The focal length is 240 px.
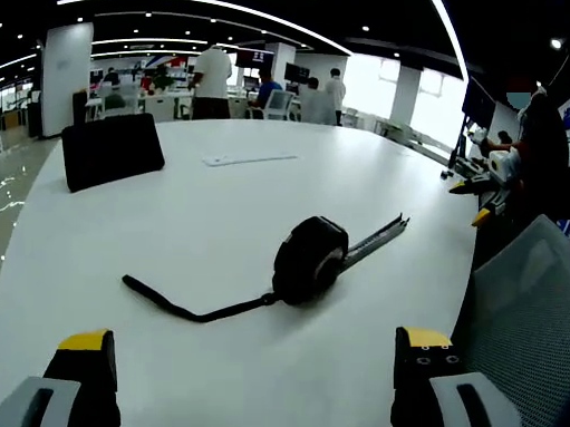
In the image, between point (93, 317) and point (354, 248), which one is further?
point (354, 248)

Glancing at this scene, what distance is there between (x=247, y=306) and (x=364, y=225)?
0.282 metres

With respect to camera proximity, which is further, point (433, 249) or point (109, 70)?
point (109, 70)

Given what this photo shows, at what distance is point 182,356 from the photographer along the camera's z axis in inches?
6.54

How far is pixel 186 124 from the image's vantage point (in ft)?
3.037

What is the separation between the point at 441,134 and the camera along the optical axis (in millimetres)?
4329

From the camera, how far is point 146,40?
423.8cm

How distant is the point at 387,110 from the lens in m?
5.213

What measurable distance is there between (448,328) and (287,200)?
1.178 ft

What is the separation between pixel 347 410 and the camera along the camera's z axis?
0.147 meters

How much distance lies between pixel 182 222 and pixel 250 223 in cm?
10.5

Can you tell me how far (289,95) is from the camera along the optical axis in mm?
3120

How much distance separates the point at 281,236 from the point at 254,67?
4011 mm

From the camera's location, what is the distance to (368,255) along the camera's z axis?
0.349 metres

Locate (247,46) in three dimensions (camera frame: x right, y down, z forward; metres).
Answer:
(-1.040, -5.117, 5.879)

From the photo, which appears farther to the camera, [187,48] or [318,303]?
[187,48]

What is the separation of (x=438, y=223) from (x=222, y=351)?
0.580 m

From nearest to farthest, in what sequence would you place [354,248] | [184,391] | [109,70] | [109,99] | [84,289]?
1. [184,391]
2. [84,289]
3. [354,248]
4. [109,99]
5. [109,70]

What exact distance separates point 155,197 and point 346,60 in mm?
7019

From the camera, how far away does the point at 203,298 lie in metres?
0.228

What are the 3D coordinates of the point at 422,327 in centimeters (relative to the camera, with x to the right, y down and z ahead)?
(17.6, 14.1, 23.8)

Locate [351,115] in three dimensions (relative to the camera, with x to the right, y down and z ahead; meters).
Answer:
(1.802, -2.580, 5.735)

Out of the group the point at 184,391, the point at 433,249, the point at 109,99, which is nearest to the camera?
the point at 184,391
